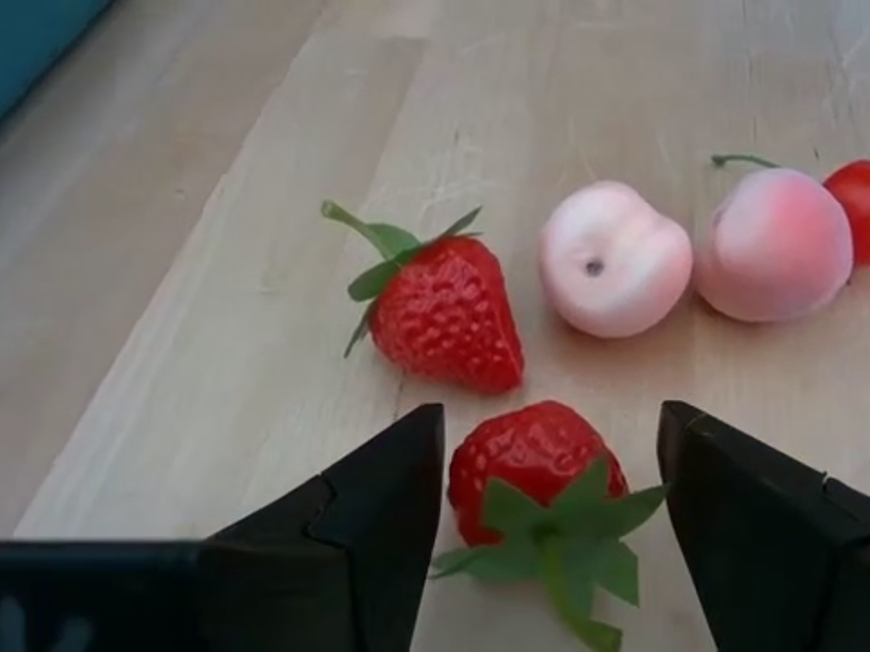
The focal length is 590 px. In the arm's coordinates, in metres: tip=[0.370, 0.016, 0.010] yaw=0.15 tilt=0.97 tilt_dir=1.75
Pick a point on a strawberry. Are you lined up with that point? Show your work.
Strawberry: at (548, 508)
Going straight down, the gripper lands at: (552, 434)
Gap right in the picture ~ -0.002 m
Gap up in the picture ~ -0.016 m
Picture right, in the arm's axes = (cos(yaw), sin(yaw)) = (cos(0.15), sin(0.15)) = (0.989, 0.149)
Picture up, in the arm's axes = (-sin(yaw), cos(yaw)) = (-0.149, 0.989)
Move = gap right * picture right + gap up * picture up = -0.002 * (0.989, 0.149) + (-0.016) * (-0.149, 0.989) = (0.000, -0.016) m
Goal = tip + move = (0.370, 0.016) + (0.000, -0.016) = (0.370, 0.000) m
Distance to move = sqrt(0.000**2 + (-0.016)**2) = 0.016 m
Lined up (within 0.02 m)? 0.016 < 0.02, so yes
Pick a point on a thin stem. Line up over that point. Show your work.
Thin stem: at (720, 160)
Going straight down, the gripper lands at: (552, 434)
Gap right in the picture ~ 0.053 m
Gap up in the picture ~ 0.089 m
Picture right, in the arm's axes = (cos(yaw), sin(yaw)) = (cos(0.15), sin(0.15)) = (0.989, 0.149)
Picture up, in the arm's axes = (-sin(yaw), cos(yaw)) = (-0.149, 0.989)
Move = gap right * picture right + gap up * picture up = 0.053 * (0.989, 0.149) + 0.089 * (-0.149, 0.989) = (0.039, 0.096) m
Goal = tip + move = (0.370, 0.016) + (0.039, 0.096) = (0.409, 0.112) m
Distance to move = sqrt(0.039**2 + 0.096**2) = 0.104 m
Already lined up (within 0.02 m)? 0.104 >= 0.02, so no
